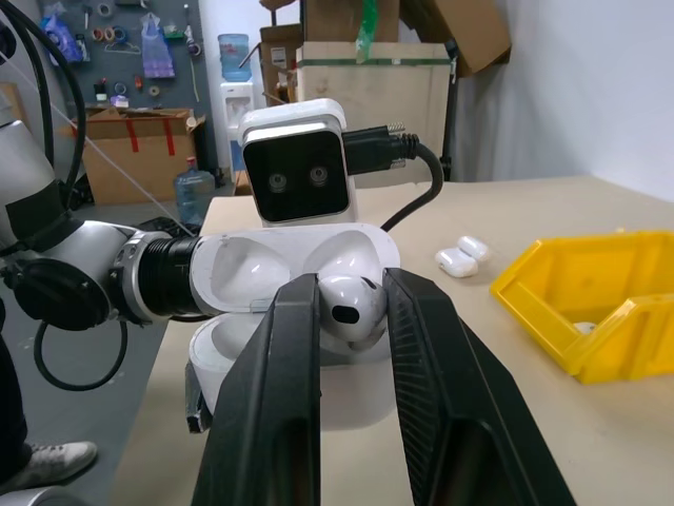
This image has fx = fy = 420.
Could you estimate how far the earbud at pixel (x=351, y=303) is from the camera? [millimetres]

around 93 millimetres

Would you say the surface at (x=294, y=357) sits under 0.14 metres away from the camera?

yes

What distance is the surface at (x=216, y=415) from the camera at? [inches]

around 2.4 inches

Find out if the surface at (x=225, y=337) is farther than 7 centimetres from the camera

yes

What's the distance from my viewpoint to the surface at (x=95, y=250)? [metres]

around 0.279 metres

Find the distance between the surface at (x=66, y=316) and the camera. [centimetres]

around 27.3 centimetres

